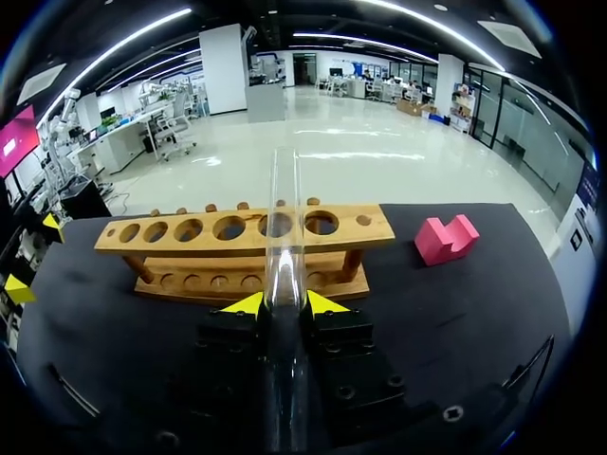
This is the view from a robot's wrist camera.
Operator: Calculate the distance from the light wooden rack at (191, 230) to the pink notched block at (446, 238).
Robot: 24.0 cm
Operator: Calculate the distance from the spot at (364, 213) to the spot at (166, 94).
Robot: 478.7 cm
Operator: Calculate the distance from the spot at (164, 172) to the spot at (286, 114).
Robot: 250.6 cm
